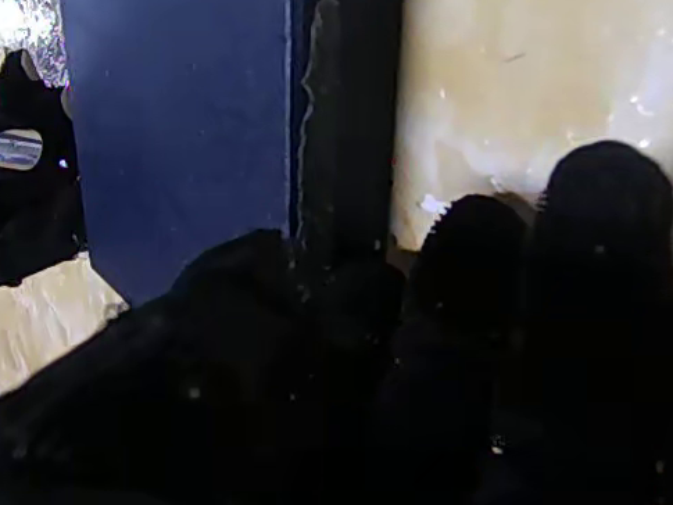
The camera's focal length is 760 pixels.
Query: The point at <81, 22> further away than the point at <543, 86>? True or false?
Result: true
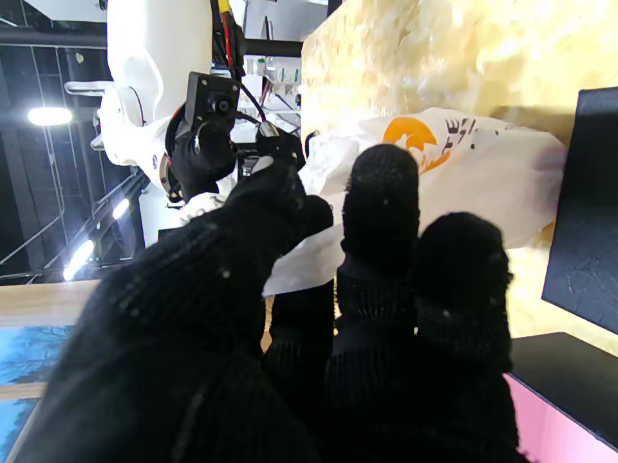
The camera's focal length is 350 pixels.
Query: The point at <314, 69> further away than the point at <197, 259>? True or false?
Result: true
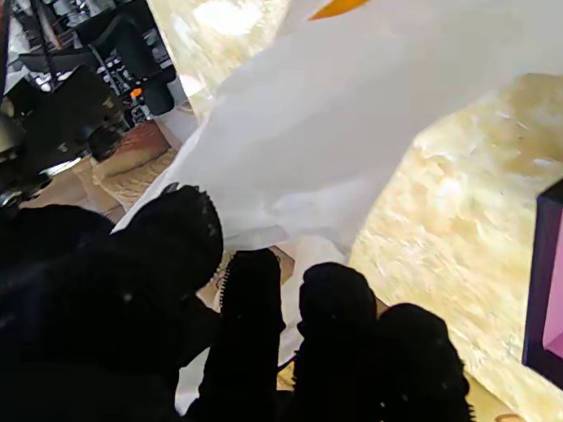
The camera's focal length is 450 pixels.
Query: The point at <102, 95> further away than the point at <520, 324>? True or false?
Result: false
